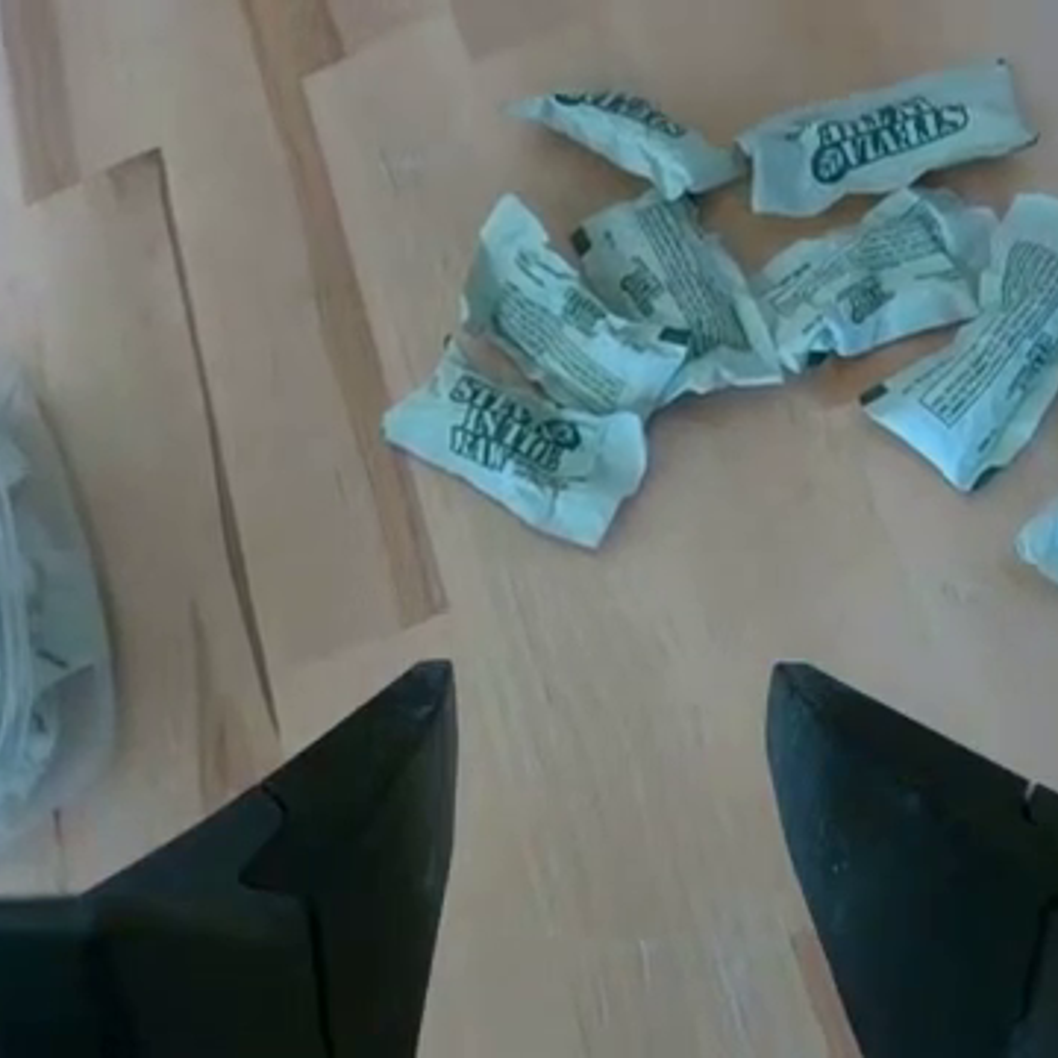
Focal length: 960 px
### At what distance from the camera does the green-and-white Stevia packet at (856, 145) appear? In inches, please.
7.9 in

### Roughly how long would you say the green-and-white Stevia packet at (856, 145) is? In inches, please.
2.3 in

